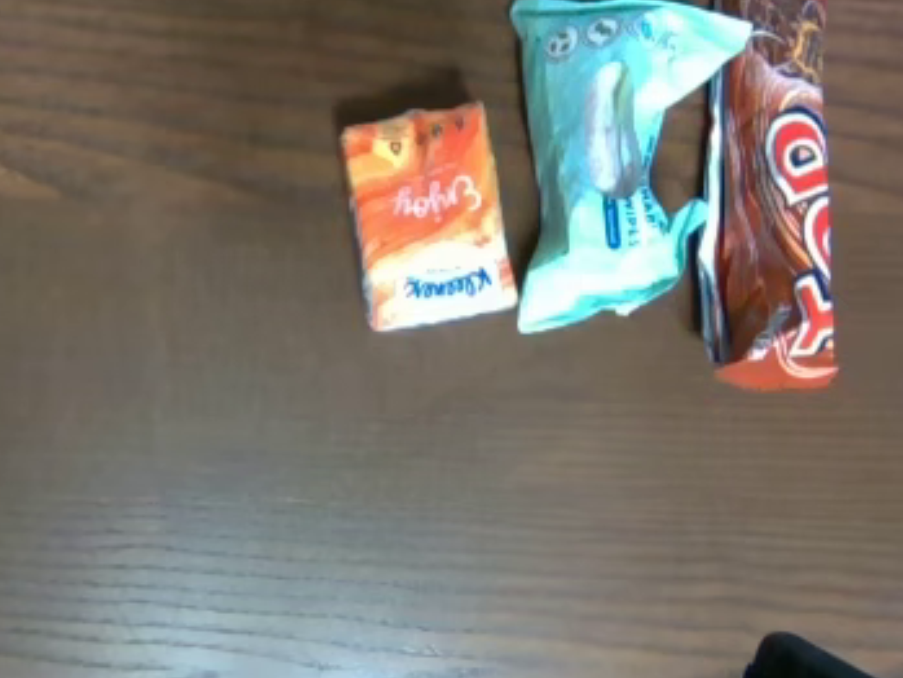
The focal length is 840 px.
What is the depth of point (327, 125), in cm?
32.2
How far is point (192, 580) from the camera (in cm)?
32.4
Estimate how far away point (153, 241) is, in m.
0.320
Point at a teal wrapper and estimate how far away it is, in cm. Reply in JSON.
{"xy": [627, 50], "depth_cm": 28.4}
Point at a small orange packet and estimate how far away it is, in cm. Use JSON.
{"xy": [415, 153], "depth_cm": 29.5}
